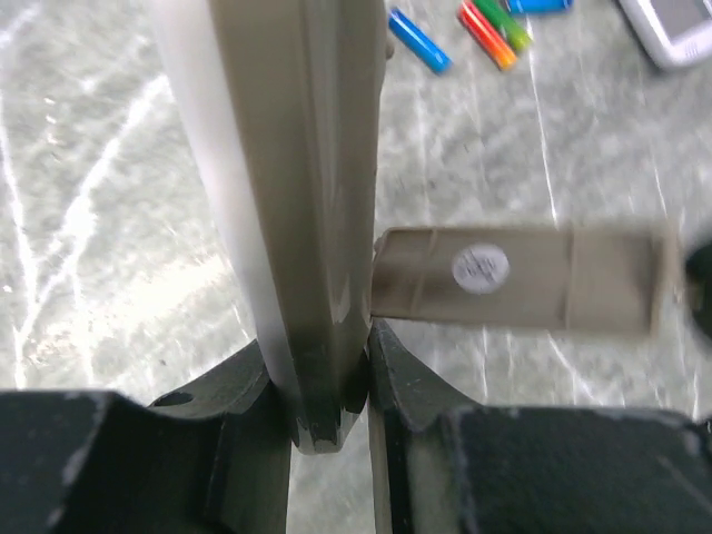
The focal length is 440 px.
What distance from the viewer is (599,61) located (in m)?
0.269

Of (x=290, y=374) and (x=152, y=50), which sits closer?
(x=290, y=374)

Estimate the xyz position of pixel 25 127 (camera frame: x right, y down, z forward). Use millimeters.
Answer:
(-162, -70, 211)

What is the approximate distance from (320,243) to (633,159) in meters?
0.283

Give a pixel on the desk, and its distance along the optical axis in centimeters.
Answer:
[111,221], 21.4 centimeters

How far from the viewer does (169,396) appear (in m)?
0.079

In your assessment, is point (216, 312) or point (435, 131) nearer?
point (216, 312)

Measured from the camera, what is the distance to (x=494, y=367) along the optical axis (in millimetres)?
242

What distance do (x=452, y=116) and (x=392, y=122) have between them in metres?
0.036

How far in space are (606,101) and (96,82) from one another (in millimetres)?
292

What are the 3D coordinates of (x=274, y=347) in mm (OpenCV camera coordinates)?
(-14, 13, 74)

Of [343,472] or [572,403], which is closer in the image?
[343,472]

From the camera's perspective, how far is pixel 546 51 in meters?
0.263

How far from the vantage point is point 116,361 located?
8.26 inches

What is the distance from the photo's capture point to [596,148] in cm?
26.4

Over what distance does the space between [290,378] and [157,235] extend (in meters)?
0.164

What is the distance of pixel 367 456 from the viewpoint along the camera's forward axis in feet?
0.743

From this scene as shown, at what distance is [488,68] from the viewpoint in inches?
10.07
